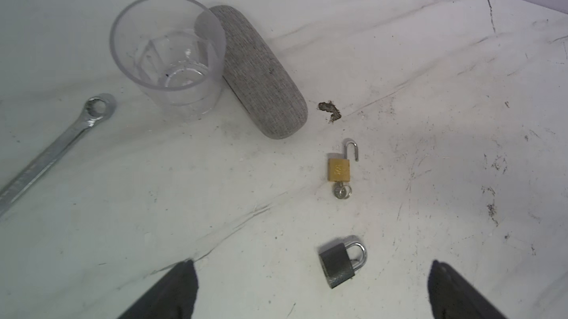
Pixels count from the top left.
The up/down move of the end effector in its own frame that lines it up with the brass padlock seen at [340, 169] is 4 in down.
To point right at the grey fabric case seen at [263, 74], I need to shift 2 in left and 0 in up.
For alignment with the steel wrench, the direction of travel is left.
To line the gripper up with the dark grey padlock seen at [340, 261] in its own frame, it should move 1 in right and 6 in down.
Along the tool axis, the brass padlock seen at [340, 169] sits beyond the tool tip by 8 in.
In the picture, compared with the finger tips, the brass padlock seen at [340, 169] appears higher.
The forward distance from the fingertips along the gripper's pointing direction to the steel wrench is 5 in.
